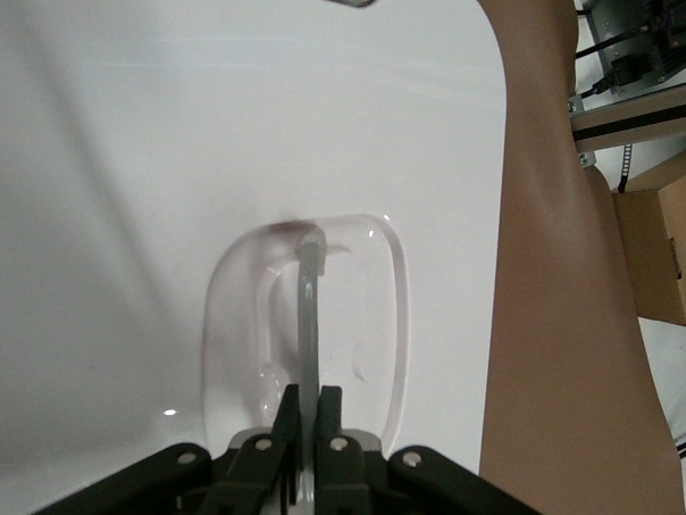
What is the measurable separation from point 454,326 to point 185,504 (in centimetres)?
15.0

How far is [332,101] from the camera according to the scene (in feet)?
0.58

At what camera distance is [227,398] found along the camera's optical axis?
171 mm

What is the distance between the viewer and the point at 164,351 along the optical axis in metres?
0.17

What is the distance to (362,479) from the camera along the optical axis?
9.9cm

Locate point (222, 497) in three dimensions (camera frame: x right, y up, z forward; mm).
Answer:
(-25, -49, 89)

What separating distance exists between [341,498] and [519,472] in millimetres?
479

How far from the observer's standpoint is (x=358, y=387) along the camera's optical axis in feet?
0.65

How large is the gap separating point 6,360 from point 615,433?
0.63 m

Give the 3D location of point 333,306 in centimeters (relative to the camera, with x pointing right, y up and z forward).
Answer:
(-0.4, -2.1, 18.7)

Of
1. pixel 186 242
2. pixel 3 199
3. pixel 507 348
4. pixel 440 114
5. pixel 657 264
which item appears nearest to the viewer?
pixel 3 199

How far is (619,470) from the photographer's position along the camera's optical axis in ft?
1.80

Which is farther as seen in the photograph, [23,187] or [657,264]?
[657,264]

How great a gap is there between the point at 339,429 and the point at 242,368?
5.6 cm

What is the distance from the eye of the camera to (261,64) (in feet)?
0.54

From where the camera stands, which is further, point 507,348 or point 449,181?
point 507,348

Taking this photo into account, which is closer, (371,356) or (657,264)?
(371,356)

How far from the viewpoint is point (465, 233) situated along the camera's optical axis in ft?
0.70

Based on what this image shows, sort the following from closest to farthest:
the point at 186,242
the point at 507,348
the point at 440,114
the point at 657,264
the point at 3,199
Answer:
the point at 3,199 → the point at 186,242 → the point at 440,114 → the point at 507,348 → the point at 657,264

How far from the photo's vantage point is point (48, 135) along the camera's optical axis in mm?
140

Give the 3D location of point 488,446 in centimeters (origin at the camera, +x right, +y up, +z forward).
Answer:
(15.5, -20.0, 46.4)

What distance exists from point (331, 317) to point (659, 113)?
1.242ft

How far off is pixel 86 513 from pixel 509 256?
0.44 m
